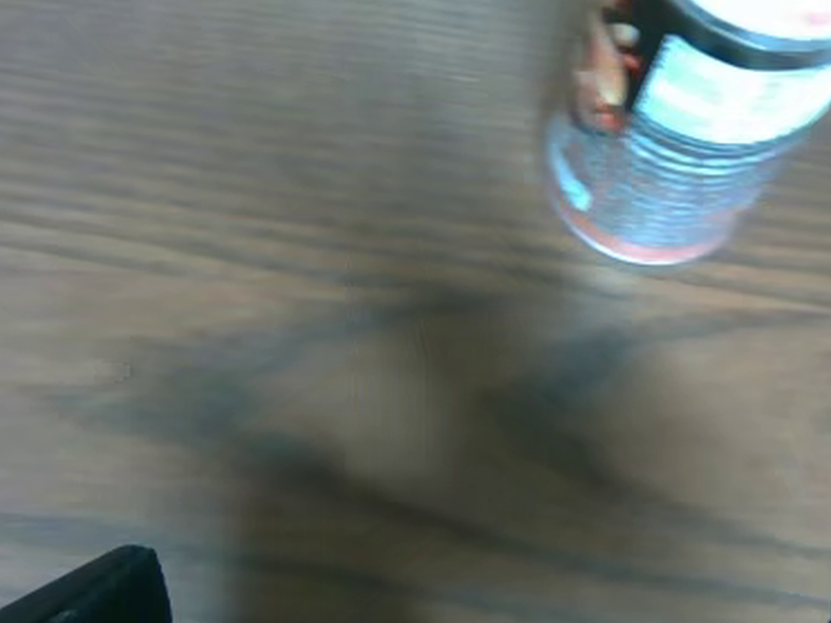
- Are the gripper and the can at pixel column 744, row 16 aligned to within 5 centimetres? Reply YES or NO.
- NO
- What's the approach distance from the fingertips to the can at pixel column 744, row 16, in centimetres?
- Estimated 7.8 centimetres.
